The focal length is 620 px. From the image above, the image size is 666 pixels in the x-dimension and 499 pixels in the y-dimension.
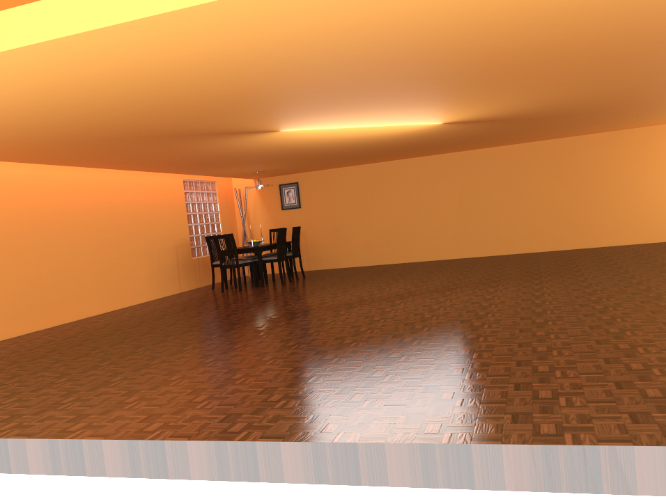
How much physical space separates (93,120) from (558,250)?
24.2 ft

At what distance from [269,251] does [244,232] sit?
576 mm

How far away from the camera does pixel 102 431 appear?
2.78 m

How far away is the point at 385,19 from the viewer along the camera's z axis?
9.18 ft

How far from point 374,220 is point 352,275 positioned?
64.2 inches

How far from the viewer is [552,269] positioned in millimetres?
7162

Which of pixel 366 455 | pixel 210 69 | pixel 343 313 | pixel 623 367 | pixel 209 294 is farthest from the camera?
pixel 209 294

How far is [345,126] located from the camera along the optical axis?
19.3ft

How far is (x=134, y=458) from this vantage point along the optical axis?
2626 millimetres

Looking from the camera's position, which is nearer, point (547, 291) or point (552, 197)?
point (547, 291)

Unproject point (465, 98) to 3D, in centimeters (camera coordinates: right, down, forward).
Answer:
(108, -124, 506)

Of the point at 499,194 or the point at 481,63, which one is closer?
the point at 481,63

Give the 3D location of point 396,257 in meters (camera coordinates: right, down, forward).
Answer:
(1.07, 0.13, 10.37)

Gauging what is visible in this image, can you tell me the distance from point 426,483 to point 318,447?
0.43 meters

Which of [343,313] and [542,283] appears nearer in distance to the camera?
[343,313]

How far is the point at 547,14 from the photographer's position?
299 centimetres

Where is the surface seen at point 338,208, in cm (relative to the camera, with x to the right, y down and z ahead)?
(9, -71, 1061)

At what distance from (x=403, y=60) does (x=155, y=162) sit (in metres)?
4.30

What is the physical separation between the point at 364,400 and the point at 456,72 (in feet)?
7.56

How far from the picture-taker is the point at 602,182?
932 centimetres

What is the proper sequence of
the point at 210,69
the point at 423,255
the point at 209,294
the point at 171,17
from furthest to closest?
the point at 423,255
the point at 209,294
the point at 210,69
the point at 171,17

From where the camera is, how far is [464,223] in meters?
9.99

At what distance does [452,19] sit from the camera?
2.90 m
